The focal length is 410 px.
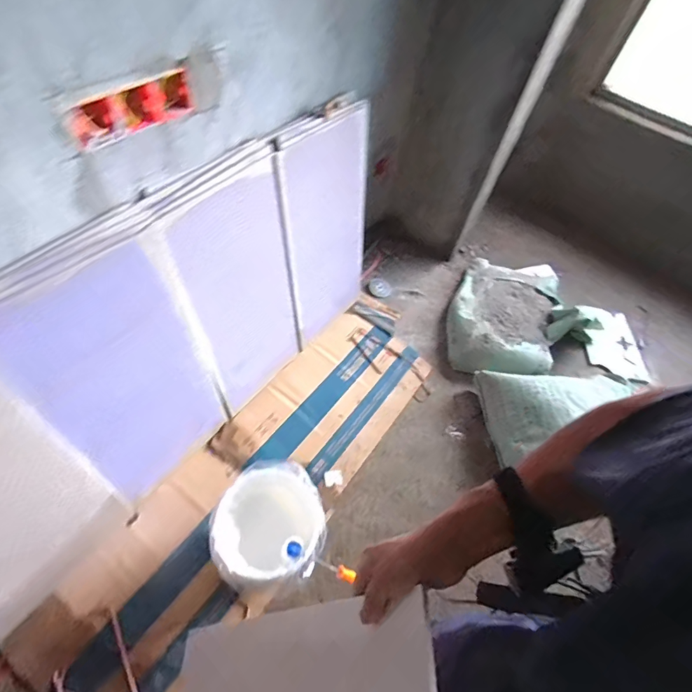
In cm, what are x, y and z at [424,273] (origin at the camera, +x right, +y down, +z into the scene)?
(38.0, -35.0, 199.8)

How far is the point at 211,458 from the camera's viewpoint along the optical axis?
4.665 ft

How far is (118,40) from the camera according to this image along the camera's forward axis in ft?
2.26

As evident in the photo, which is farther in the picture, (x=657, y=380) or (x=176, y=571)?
(x=657, y=380)

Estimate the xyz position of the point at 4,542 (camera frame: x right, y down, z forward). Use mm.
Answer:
(-848, 488, 1028)

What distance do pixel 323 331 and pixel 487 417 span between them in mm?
716

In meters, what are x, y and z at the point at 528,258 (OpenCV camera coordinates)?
(0.896, -0.432, 2.032)

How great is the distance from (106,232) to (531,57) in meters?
1.40

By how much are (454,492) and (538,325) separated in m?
0.83

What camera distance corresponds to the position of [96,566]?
120.4 cm

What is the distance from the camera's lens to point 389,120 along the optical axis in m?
1.70

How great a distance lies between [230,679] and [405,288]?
1.57m

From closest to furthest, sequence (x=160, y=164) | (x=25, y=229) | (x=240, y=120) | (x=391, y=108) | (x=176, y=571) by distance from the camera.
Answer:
1. (x=25, y=229)
2. (x=160, y=164)
3. (x=240, y=120)
4. (x=176, y=571)
5. (x=391, y=108)

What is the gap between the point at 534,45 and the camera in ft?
4.33

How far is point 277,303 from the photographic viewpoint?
149.0 cm

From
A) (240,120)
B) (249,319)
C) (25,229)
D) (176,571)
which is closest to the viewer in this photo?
(25,229)

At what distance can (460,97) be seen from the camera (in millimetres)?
1693

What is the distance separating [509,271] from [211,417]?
4.742 feet

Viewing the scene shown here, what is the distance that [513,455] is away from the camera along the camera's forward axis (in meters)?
1.41

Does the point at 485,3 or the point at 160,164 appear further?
the point at 485,3

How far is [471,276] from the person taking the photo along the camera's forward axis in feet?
6.17

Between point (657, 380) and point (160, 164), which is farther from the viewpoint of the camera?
point (657, 380)

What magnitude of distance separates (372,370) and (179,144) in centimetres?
105.2
